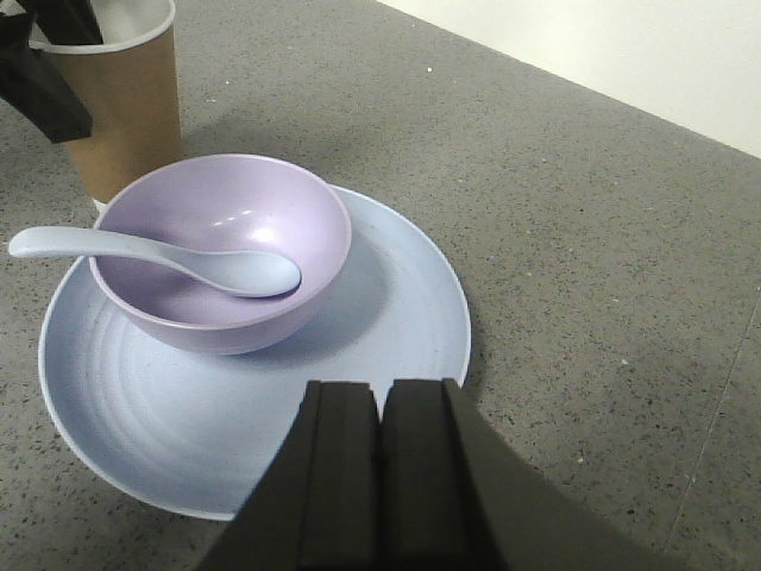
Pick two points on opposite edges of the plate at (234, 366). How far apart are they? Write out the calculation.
Real span: about 21.2 cm
Edge pixels: (53, 416), (467, 303)
Span in pixels = sqrt((467 - 53)^2 + (416 - 303)^2) = 429 px
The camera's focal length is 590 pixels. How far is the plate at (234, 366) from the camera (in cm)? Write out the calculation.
Distance = focal length * real span / span in pixels = 590 * 21.2 / 429 = 29.2 cm
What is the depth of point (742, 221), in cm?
46.3
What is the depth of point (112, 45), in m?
0.298
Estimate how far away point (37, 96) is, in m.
0.274
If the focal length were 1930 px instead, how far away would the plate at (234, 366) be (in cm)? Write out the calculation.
Distance = focal length * real span / span in pixels = 1930 * 21.2 / 429 = 95.4 cm
